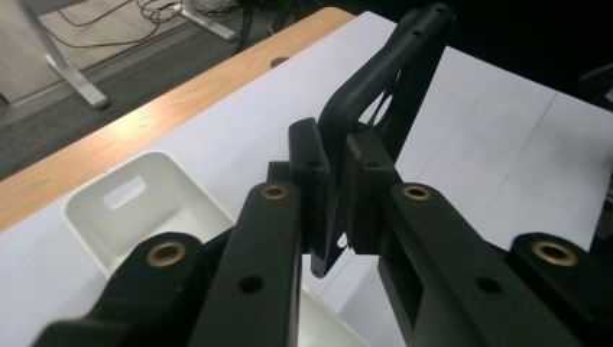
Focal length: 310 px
Query: does the spot at pixel <258, 125> sit closer to the lens than the spot at pixel <234, 28> does
(Y/N)
Result: Y
Query: What's the camera's distance to the spot at pixel <83, 197>? Measure in meters. Leave out the unit.
Result: 0.271
Query: Find the distance between the spot at pixel <311, 304> and the camera. Measure in meters. Leave out the unit.
Result: 0.234
